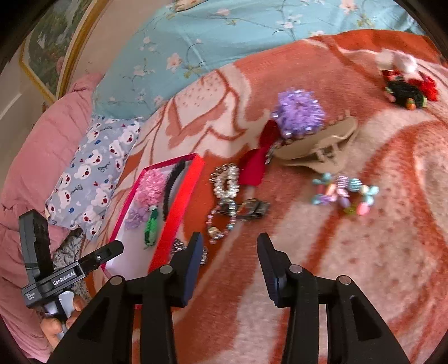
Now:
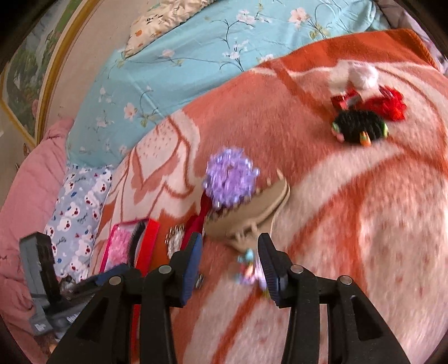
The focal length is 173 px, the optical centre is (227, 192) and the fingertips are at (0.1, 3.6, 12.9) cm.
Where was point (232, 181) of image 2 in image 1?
[304, 114]
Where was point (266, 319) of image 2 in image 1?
[354, 238]
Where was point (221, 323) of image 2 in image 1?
[299, 251]
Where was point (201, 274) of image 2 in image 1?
[265, 203]
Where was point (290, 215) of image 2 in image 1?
[360, 147]
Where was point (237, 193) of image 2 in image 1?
[309, 124]
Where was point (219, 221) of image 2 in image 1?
[295, 143]
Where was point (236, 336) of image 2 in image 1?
[321, 262]
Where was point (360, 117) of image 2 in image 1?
[406, 88]
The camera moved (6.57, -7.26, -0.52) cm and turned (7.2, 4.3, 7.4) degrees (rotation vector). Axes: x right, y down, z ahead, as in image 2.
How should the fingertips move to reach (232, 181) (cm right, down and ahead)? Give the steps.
Match in image 1: (304, 114)
Lens distortion: too large to triangulate
Estimated depth ≈ 21.1 cm
Right of the camera = (x - centre x) × depth / focal length = (232 - 227) × 21.1 / 173 = 0.6 cm
Down from the camera = (y - centre y) × depth / focal length = (181 - 192) × 21.1 / 173 = -1.3 cm
From the fingertips = (right, down, depth) - fingertips = (0.6, -1.3, 21.1) - (0.1, 3.6, 12.9) = (0.5, -4.9, 8.2) cm
Between the fingers? no
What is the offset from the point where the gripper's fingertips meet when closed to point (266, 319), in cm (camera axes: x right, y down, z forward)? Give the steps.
Match in image 1: (354, 238)
Lens distortion: too large to triangulate
Estimated depth ≈ 11.8 cm
Right of the camera ≈ 3.4 cm
Down from the camera ≈ 11.0 cm
From the fingertips = (right, down, depth) - fingertips = (3.4, 11.0, 11.8) - (0.1, 3.6, 12.9) = (3.3, 7.4, -1.1) cm
Between the fingers? no
